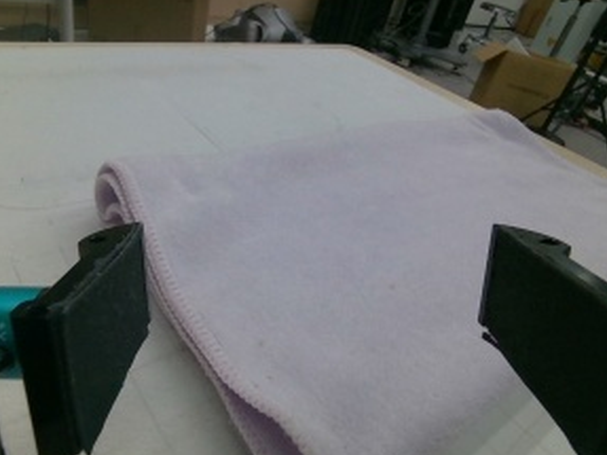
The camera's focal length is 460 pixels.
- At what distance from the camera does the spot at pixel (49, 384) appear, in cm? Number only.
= 6
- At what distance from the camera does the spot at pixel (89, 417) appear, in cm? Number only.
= 7
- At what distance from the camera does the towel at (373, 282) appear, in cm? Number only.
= 23
